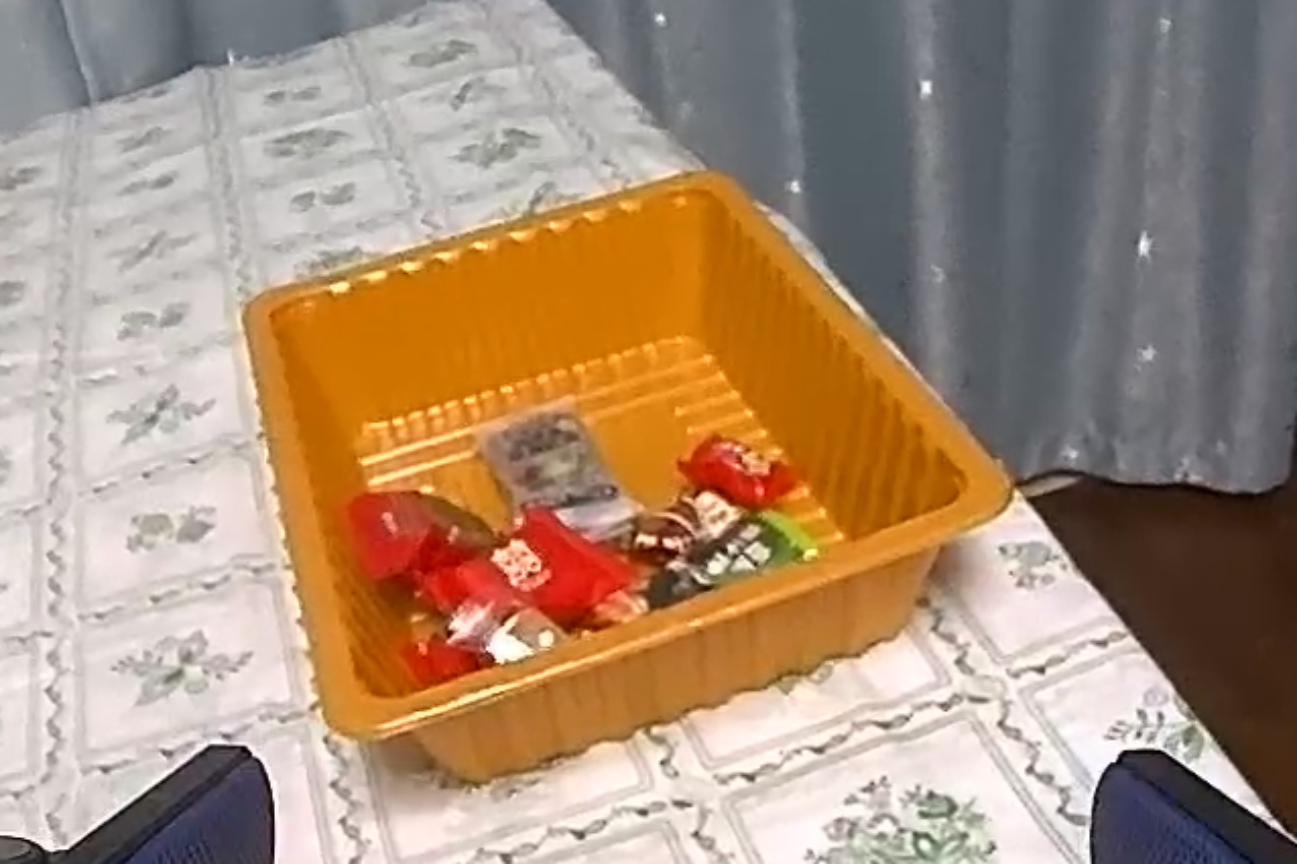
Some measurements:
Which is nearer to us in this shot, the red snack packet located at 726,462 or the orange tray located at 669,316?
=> Between the red snack packet located at 726,462 and the orange tray located at 669,316, the lens is nearest to the red snack packet.
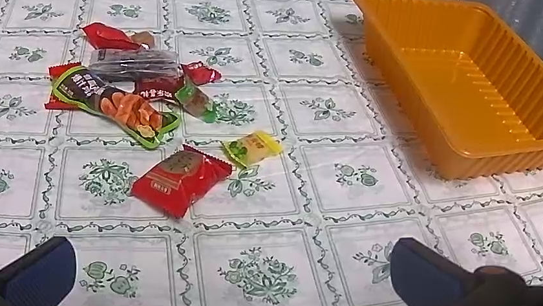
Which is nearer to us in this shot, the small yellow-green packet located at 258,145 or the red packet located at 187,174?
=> Between the small yellow-green packet located at 258,145 and the red packet located at 187,174, the lens is nearest to the red packet.
